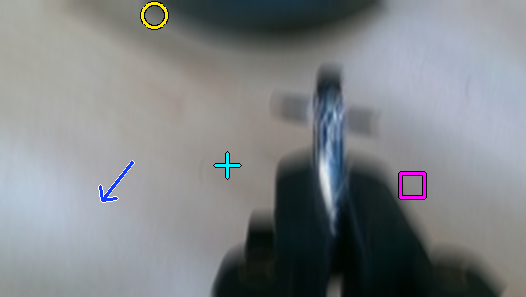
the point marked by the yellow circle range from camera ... 0.178 meters
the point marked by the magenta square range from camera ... 0.168 meters
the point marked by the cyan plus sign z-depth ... 0.172 meters
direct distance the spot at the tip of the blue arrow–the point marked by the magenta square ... 0.117 meters
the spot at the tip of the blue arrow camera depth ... 0.172 meters
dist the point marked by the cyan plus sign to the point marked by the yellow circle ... 0.063 meters
